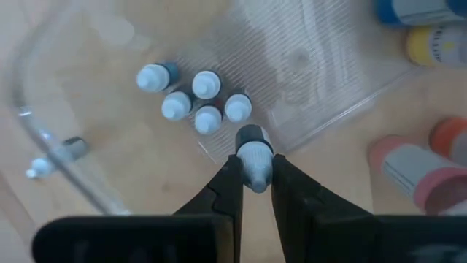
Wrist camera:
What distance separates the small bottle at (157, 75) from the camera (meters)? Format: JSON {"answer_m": 0.145}
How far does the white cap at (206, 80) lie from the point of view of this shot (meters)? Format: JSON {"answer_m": 0.143}
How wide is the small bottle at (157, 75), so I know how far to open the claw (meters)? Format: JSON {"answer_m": 0.017}
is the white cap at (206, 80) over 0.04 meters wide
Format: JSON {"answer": false}
